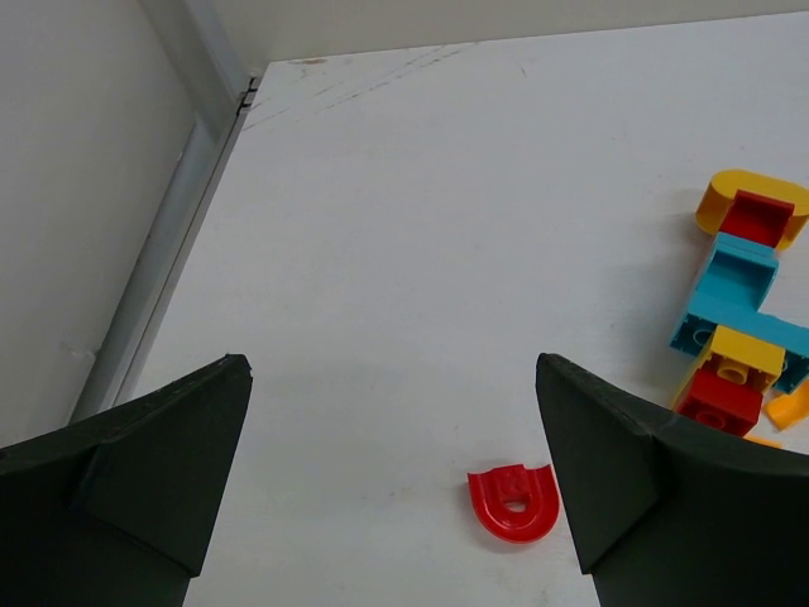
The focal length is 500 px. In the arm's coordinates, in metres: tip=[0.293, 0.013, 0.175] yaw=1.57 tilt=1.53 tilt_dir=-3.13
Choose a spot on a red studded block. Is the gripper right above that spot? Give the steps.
Red studded block: pixel (726, 405)
Where the gripper would land: (439, 509)
Gap right in the image: about 0.149 m
Gap up in the image: about 0.031 m
Image right, in the arm's axes = (cos(yaw), sin(yaw)) = (cos(1.57), sin(1.57)) = (0.001, 1.000)
Image up, in the arm's axes = (-sin(yaw), cos(yaw)) = (-1.000, 0.001)
Move = gap right * image right + gap up * image up = 0.149 * (0.001, 1.000) + 0.031 * (-1.000, 0.001) = (-0.031, 0.149) m
Goal = tip + move = (0.293, 0.013) + (-0.031, 0.149) = (0.262, 0.162) m
Length of the move = sqrt((-0.031)^2 + 0.149^2) = 0.152 m
Lined up (within 0.02 m)? 0.152 >= 0.02, so no
